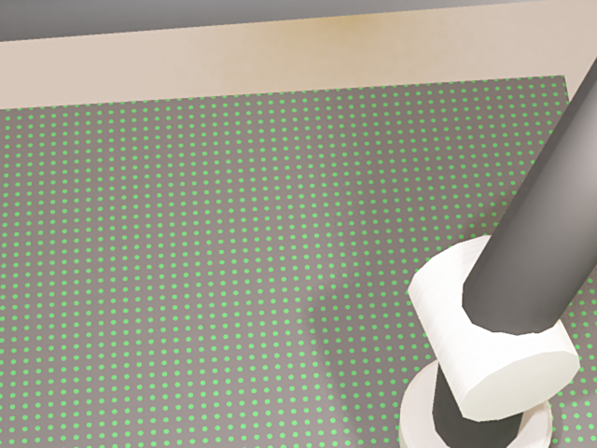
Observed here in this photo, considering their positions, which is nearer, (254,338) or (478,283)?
(478,283)

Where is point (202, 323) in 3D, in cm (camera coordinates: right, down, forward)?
(-7.6, 7.8, 134.0)

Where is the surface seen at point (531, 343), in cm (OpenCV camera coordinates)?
(14.9, 7.7, 108.7)

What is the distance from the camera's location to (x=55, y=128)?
1.442 meters

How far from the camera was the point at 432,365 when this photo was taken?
1.280m

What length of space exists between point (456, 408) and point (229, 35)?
1377mm

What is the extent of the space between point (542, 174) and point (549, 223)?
3.1 centimetres

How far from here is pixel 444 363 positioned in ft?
3.677

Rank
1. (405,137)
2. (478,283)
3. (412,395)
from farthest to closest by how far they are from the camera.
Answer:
1. (405,137)
2. (412,395)
3. (478,283)

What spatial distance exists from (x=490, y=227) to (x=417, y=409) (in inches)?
7.73

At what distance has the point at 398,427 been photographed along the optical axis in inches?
50.80

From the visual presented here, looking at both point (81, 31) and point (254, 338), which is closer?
point (81, 31)

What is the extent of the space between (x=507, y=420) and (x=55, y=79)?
1.388 meters

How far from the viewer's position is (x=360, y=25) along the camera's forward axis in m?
2.492

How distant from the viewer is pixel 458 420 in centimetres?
120.0

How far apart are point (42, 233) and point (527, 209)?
504 mm

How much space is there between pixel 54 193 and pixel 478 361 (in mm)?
463

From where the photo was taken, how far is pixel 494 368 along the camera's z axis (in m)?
1.084

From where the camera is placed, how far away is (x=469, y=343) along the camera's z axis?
1.098m

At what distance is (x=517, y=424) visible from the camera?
4.006 ft

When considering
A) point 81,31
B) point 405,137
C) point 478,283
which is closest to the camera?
point 81,31

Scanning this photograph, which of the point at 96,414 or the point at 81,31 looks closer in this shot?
the point at 81,31

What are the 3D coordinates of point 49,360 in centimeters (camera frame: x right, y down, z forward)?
(-19.4, 10.7, 132.4)
